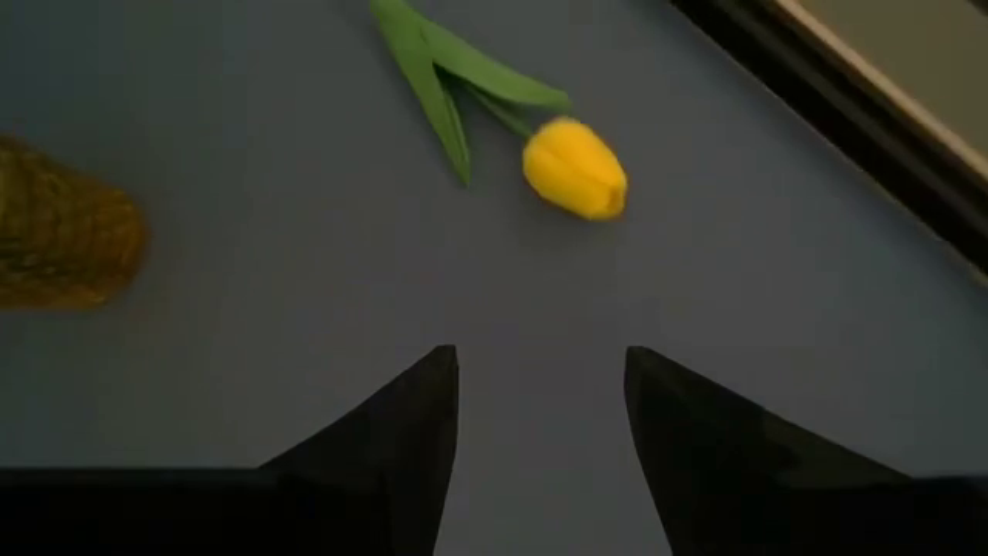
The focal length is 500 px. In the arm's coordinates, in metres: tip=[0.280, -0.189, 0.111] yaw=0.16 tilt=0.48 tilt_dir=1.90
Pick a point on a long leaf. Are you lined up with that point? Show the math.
Long leaf: at (403, 36)
Spot straight below the gripper: (546, 351)
Error right in the picture ≈ -0.064 m
Error up in the picture ≈ 0.142 m
Picture right, in the arm's axes = (cos(yaw), sin(yaw)) = (cos(0.16), sin(0.16)) = (0.987, 0.159)
Picture up, in the arm's axes = (-sin(yaw), cos(yaw)) = (-0.159, 0.987)
Move = error right × picture right + error up × picture up = -0.064 × (0.987, 0.159) + 0.142 × (-0.159, 0.987) = (-0.086, 0.130) m
New position = tip + move = (0.280, -0.189) + (-0.086, 0.130) = (0.194, -0.059) m
Length of the move = √((-0.086)² + 0.130²) = 0.156 m
Lined up (within 0.02 m)? 0.156 ≥ 0.02, so no
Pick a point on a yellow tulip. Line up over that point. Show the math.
Yellow tulip: at (575, 175)
Spot straight below the gripper: (546, 351)
Error right in the picture ≈ 0.011 m
Error up in the picture ≈ 0.070 m
Picture right, in the arm's axes = (cos(yaw), sin(yaw)) = (cos(0.16), sin(0.16)) = (0.987, 0.159)
Picture up, in the arm's axes = (-sin(yaw), cos(yaw)) = (-0.159, 0.987)
Move = error right × picture right + error up × picture up = 0.011 × (0.987, 0.159) + 0.070 × (-0.159, 0.987) = (0.000, 0.071) m
New position = tip + move = (0.280, -0.189) + (0.000, 0.071) = (0.280, -0.118) m
Length of the move = √(0.000² + 0.071²) = 0.071 m
Already lined up (within 0.02 m)? 0.071 ≥ 0.02, so no
